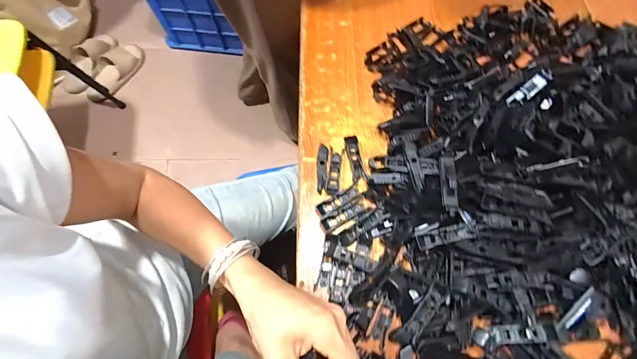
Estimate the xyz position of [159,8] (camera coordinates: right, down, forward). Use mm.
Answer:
(-552, -593, 1057)

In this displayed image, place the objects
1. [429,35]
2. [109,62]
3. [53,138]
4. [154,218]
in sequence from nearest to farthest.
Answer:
[53,138] → [154,218] → [429,35] → [109,62]

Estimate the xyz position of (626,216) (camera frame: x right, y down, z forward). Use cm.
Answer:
(32.7, 3.9, 32.4)

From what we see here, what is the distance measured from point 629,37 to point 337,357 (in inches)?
25.43

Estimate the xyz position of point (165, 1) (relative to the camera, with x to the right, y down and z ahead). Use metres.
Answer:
(-0.519, -0.604, 1.033)

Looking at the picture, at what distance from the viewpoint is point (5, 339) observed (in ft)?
0.498

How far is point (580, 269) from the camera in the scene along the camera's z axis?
34.3cm

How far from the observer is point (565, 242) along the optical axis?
33.7 centimetres

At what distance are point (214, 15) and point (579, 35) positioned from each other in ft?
3.362

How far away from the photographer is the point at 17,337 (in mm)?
155

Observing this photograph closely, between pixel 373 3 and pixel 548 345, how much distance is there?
557 mm

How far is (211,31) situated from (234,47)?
0.095 m

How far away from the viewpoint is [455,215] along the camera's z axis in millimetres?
356

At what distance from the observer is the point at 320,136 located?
0.446 m

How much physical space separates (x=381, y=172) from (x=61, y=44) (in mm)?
1348

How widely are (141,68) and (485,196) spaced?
1.349 meters

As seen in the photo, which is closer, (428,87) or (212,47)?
(428,87)

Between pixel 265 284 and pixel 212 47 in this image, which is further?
pixel 212 47

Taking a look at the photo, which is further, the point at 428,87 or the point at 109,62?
the point at 109,62

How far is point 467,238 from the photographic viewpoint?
343 millimetres

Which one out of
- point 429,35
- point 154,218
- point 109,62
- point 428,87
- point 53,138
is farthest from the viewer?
point 109,62

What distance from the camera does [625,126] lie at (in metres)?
0.359

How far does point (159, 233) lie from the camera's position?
31.8 centimetres
